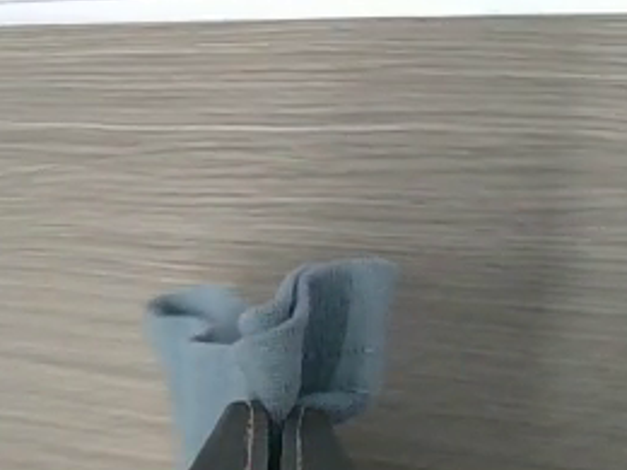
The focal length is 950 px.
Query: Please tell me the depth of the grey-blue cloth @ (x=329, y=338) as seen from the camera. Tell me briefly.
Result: 149 mm from the camera.
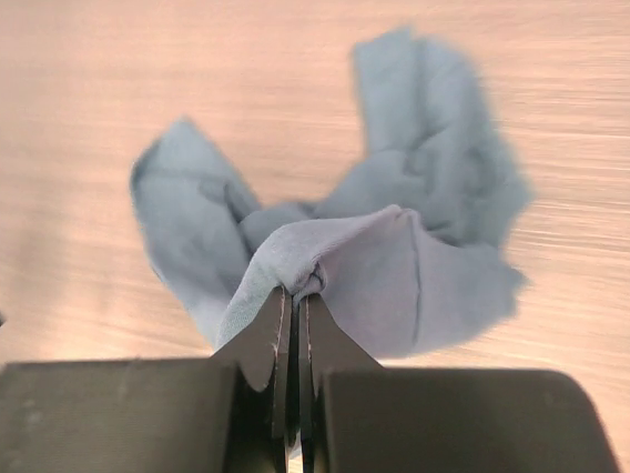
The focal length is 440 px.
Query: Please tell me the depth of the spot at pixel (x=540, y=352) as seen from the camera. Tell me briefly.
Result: 395 mm from the camera.
